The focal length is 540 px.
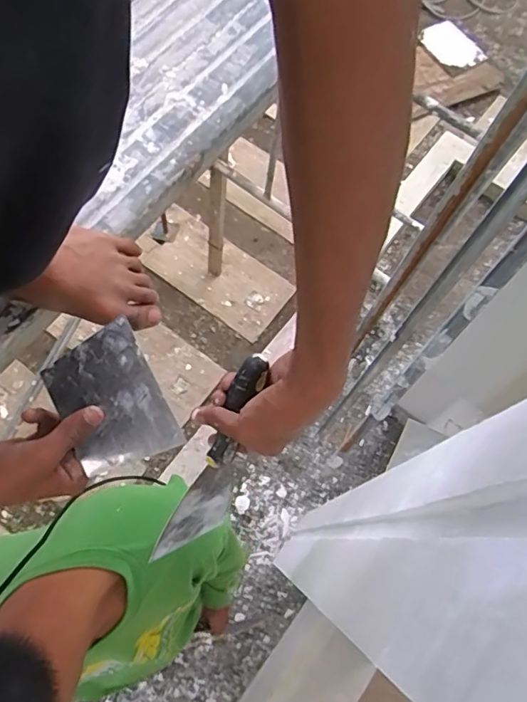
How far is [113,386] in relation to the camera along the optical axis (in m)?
0.465

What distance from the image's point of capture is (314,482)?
2.101 metres

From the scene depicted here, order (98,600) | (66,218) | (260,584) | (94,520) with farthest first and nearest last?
(260,584) → (94,520) → (98,600) → (66,218)

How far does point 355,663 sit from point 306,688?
0.149 meters

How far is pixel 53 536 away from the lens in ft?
2.101

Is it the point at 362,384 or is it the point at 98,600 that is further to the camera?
the point at 362,384

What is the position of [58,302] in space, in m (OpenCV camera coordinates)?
(-0.208, -0.049, 0.542)

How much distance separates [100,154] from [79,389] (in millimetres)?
232

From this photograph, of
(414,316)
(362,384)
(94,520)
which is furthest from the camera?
(362,384)

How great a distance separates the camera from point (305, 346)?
0.376 m

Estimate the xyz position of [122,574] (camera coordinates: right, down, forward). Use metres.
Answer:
(-0.166, 0.263, 0.631)

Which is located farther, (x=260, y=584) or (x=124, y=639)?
(x=260, y=584)

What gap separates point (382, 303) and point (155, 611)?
1170 millimetres

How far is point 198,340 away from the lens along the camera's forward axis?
2942 millimetres

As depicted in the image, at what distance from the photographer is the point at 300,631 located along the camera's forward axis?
1569 millimetres

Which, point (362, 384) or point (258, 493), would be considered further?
point (258, 493)

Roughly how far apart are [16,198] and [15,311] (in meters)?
0.250

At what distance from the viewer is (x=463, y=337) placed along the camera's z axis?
5.951 feet

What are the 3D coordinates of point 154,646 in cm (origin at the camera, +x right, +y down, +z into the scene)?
(-16.6, 45.3, 82.2)

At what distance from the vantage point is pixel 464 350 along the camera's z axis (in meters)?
1.848

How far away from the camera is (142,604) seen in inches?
26.23

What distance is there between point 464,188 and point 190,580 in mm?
913

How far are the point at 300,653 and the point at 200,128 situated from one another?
1.449 m
